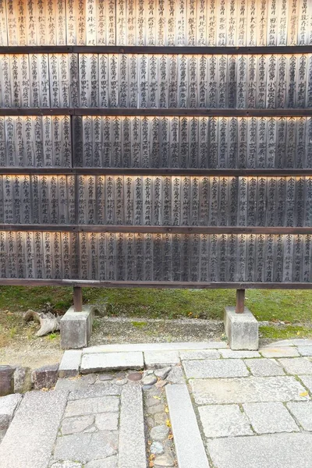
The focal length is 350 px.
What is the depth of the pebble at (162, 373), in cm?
475.8
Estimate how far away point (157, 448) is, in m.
3.531
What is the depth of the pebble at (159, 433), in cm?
375.4
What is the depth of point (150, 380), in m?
4.645
